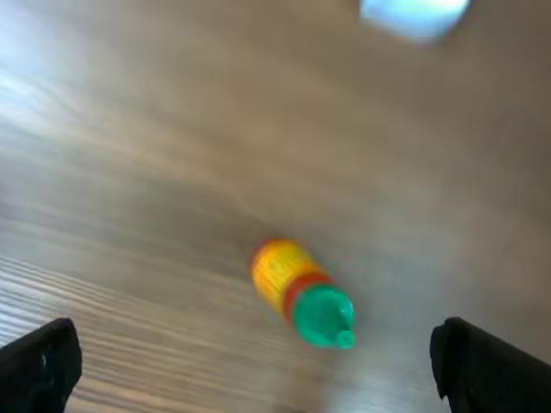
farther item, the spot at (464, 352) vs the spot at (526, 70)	The spot at (526, 70)
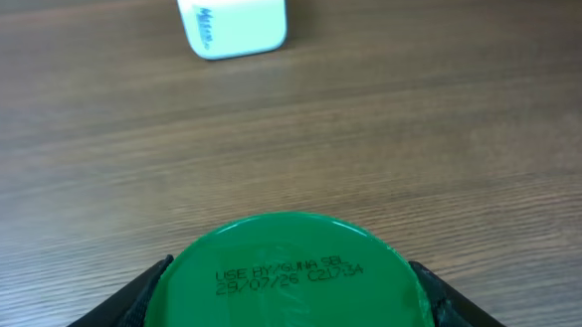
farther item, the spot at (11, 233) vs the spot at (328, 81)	The spot at (328, 81)
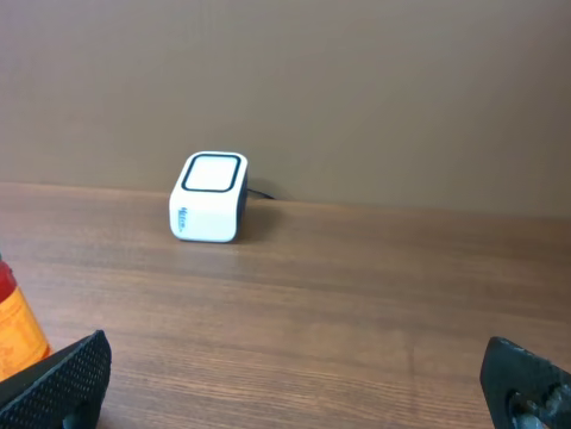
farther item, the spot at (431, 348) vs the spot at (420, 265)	The spot at (420, 265)
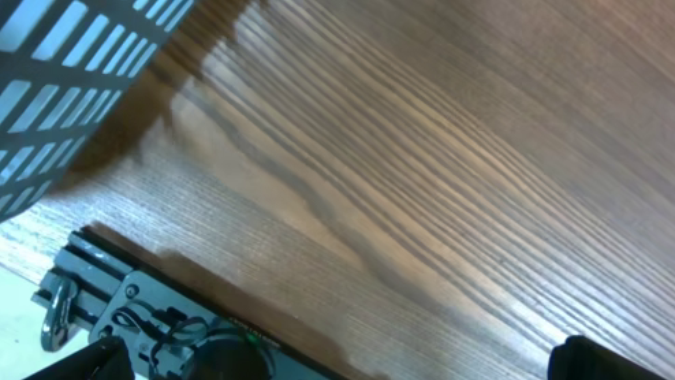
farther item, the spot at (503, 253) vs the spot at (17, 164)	The spot at (503, 253)
